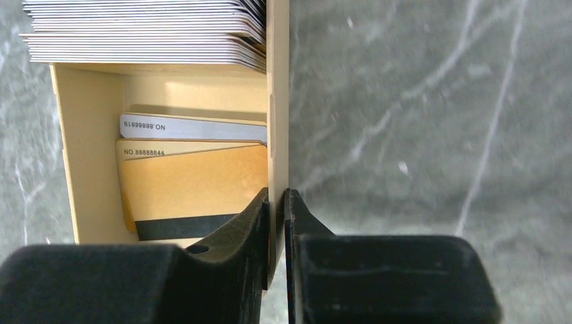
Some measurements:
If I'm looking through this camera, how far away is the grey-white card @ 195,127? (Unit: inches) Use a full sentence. From where the picture was taken, the grey-white card @ 195,127 is about 6.2 inches away.
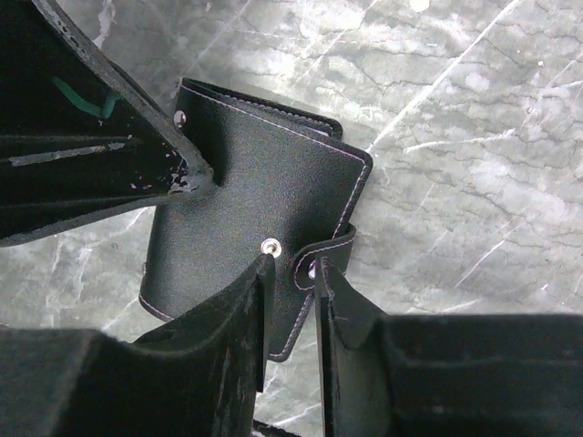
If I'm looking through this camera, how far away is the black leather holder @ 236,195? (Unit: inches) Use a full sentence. From where the picture was taken, the black leather holder @ 236,195 is about 6.5 inches away.
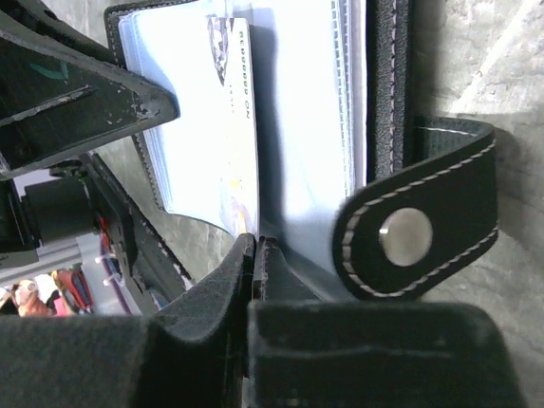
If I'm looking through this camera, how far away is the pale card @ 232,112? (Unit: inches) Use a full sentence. From where the picture was taken, the pale card @ 232,112 is about 5.7 inches away.
